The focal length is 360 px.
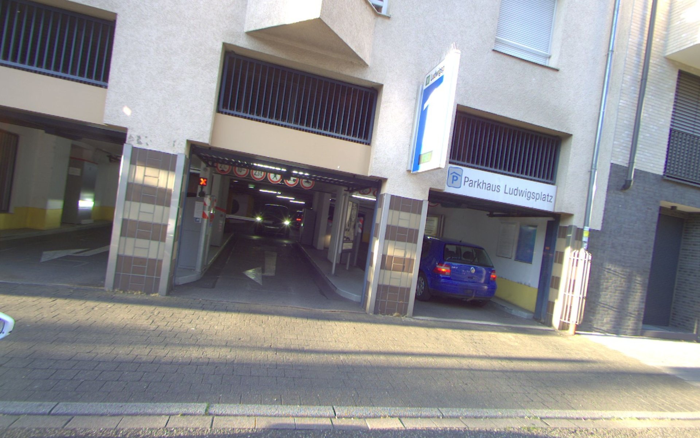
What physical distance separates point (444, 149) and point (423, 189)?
1.27 m

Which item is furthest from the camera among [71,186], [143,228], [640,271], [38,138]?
[71,186]

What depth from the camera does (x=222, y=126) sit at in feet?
18.4

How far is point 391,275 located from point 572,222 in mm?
3969

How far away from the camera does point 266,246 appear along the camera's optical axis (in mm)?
13522

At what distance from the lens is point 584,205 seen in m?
7.18

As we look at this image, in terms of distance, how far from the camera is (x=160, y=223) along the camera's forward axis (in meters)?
5.28

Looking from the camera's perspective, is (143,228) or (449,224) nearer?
(143,228)

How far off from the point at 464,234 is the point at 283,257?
5.74 m

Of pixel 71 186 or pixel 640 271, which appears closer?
pixel 640 271

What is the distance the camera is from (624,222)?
7473 millimetres

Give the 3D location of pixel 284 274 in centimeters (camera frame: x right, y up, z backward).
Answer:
(-164, -107, -880)

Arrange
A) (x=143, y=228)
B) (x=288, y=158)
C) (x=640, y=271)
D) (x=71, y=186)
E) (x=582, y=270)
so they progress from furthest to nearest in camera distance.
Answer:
1. (x=71, y=186)
2. (x=640, y=271)
3. (x=582, y=270)
4. (x=288, y=158)
5. (x=143, y=228)

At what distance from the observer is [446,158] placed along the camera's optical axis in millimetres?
5126

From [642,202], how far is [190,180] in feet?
29.5

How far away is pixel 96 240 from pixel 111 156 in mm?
4999

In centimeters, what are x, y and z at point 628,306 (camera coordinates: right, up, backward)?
(587, -159, -762)

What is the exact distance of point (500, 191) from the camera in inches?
271

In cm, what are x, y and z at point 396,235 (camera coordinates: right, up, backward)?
(78, -12, -622)

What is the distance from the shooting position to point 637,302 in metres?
7.65

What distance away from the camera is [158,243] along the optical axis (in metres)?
5.27

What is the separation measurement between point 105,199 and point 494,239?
13.4 meters

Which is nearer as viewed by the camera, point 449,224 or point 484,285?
point 484,285
